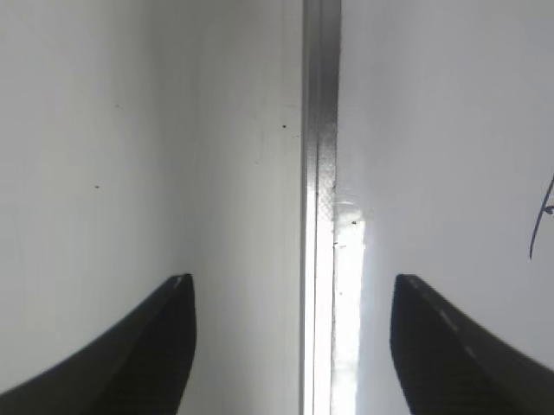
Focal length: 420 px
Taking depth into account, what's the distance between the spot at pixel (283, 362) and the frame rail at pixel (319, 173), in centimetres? 12.1cm
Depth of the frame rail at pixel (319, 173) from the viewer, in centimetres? 23.2cm
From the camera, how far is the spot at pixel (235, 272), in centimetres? 25.0cm
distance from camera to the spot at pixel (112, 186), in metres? 0.239m
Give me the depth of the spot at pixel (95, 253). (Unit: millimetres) 249mm
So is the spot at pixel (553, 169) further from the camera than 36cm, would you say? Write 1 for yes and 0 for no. 0
